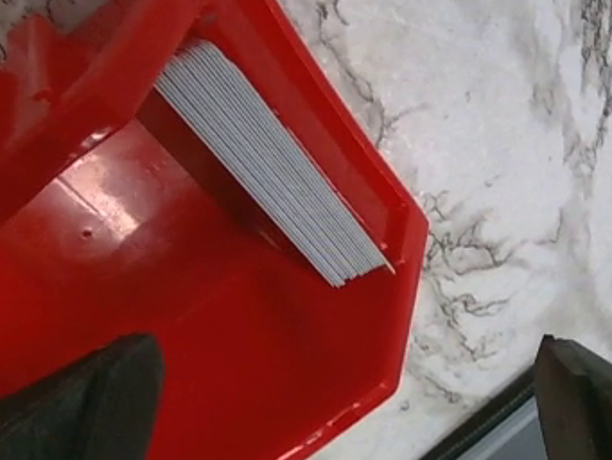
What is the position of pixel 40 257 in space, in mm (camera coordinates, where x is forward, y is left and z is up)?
(228, 83, -9)

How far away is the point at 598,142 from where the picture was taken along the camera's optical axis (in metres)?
0.284

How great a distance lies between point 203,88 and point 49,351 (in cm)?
12.5

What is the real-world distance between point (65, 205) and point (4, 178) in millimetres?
93

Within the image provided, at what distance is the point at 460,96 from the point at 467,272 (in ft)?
0.275

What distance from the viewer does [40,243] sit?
226 millimetres

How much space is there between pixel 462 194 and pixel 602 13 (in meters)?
0.084

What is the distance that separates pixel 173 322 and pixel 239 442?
59mm

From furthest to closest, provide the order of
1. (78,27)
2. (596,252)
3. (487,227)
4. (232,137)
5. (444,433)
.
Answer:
(444,433) > (596,252) > (487,227) > (78,27) > (232,137)

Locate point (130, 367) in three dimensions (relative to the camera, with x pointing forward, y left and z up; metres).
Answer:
(0.123, 0.030, -0.024)

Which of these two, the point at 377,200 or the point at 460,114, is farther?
the point at 460,114

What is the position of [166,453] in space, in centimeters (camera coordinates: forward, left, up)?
(21.4, 4.2, -6.7)

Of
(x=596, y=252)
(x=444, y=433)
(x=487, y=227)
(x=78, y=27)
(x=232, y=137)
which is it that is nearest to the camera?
(x=232, y=137)

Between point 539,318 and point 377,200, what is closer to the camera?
point 377,200

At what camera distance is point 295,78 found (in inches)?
7.38

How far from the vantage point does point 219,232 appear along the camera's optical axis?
245 millimetres

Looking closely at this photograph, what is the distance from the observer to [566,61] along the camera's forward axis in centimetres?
25.7

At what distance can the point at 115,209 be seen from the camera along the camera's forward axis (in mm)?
229

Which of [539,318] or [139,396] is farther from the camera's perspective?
[539,318]

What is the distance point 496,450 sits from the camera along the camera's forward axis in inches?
14.08

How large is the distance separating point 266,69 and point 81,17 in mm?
57

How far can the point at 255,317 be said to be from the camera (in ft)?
0.764

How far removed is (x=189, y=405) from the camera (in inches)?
8.83
